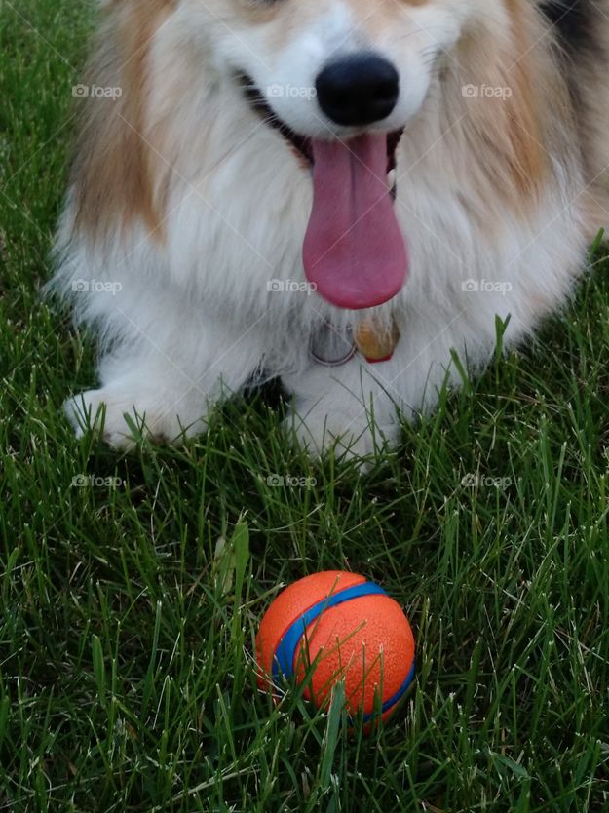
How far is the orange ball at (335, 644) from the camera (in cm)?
51.8
